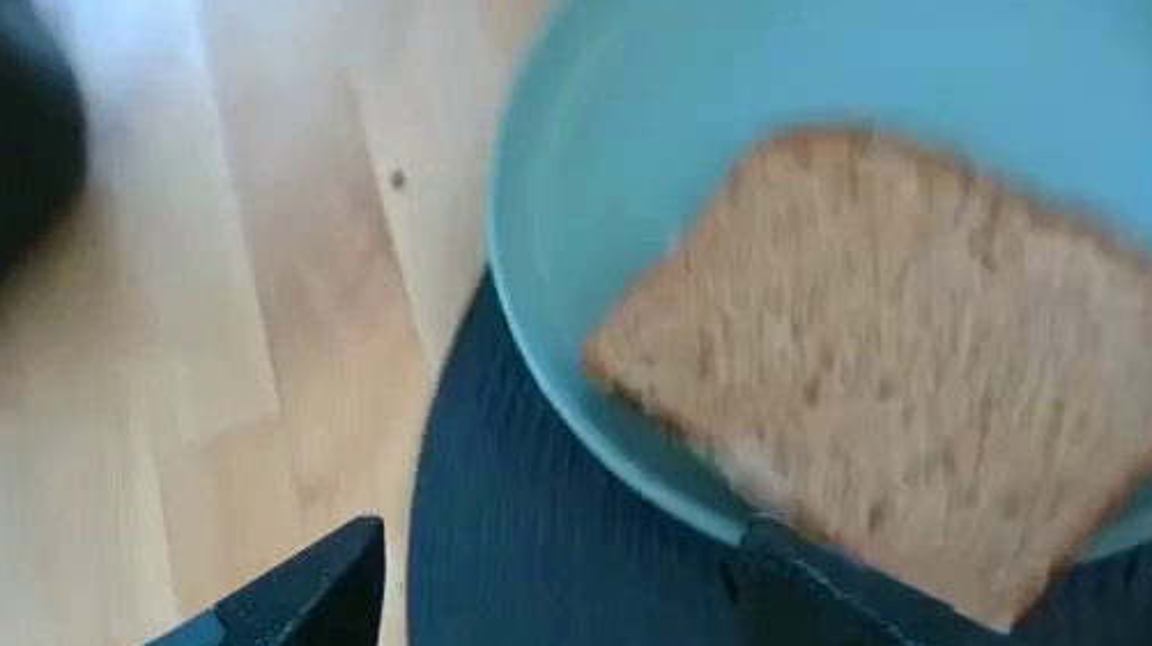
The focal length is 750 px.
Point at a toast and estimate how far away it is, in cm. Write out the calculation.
Location: (914, 364)
Edges: (711, 203), (1119, 505)
Apparent size = sqrt((1119 - 711)^2 + (505 - 203)^2) = 508 px
Actual size ≈ 10.0 cm
Distance = focal length * actual size / apparent size = 750 * 10.0 / 508 = 14.8 cm
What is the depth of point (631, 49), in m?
0.201
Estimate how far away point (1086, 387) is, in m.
0.140
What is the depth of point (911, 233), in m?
0.160
